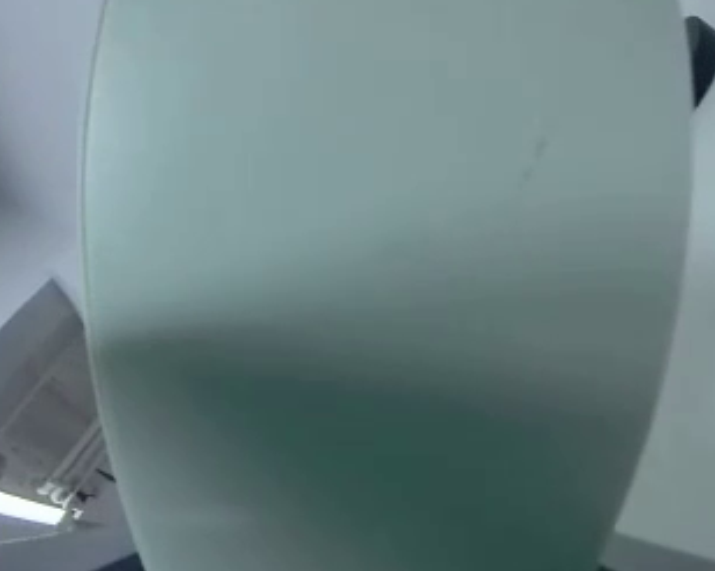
The surface at 337,156 is how far from the camera (cm)? Round it.
4 centimetres

The surface at 214,96 is how far from the camera (cm)? Round it.
4 centimetres

The surface at 319,230 is how far from the camera (cm)? Round it.
4 centimetres

